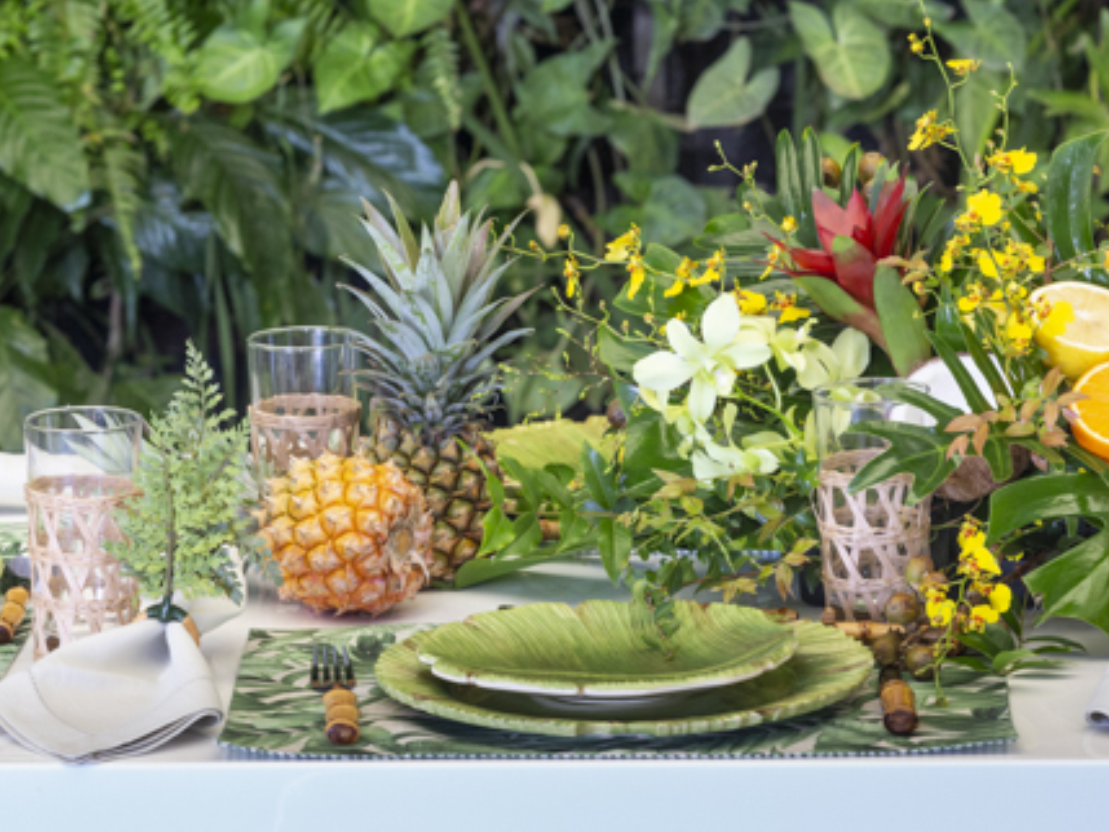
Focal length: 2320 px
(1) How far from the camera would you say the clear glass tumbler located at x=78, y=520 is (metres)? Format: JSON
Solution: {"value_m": 1.377}
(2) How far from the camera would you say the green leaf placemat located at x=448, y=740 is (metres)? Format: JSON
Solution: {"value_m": 1.273}
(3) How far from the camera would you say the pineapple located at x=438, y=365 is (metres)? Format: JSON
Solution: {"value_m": 1.594}
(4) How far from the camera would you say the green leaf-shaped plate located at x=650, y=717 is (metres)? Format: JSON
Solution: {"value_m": 1.294}
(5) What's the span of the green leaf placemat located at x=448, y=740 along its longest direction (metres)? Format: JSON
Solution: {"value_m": 0.438}
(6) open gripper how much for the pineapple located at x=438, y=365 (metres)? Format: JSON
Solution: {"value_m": 0.118}
